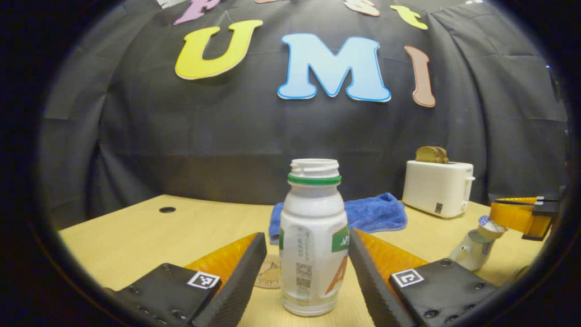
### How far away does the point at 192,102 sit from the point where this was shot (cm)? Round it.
52 cm

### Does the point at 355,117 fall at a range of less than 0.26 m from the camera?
no

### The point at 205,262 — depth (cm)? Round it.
9 cm

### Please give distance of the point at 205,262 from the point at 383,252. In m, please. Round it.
0.12 m

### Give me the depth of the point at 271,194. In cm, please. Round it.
59 cm

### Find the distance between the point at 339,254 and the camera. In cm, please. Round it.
12 cm

